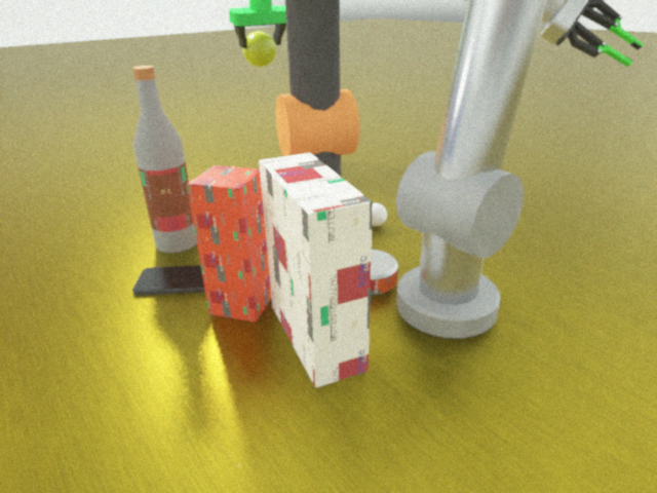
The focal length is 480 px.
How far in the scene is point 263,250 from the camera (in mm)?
655

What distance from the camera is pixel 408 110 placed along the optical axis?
5.681ft

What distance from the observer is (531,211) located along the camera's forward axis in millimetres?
956

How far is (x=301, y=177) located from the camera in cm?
52.8

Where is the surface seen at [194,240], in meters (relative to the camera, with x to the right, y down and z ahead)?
(-0.239, -0.010, 0.855)

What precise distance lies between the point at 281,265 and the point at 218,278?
0.359 ft

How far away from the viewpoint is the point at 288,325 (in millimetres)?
611

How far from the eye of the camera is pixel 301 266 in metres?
0.500

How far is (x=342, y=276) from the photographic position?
49.1cm

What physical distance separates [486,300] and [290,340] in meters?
0.263

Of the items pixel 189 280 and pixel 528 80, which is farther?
pixel 528 80

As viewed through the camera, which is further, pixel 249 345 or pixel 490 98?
pixel 249 345

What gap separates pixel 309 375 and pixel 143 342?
9.05 inches

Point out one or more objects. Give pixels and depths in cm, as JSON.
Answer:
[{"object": "box", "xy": [231, 240], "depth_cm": 60.3}, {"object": "phone", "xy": [169, 280], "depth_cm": 74.0}, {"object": "bottle", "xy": [162, 169], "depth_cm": 76.7}]

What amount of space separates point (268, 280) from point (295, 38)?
1.176 ft

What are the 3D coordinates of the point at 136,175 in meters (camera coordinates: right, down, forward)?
(-0.478, -0.177, 1.188)

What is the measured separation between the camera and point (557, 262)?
78.1cm

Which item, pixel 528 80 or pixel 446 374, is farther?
pixel 528 80
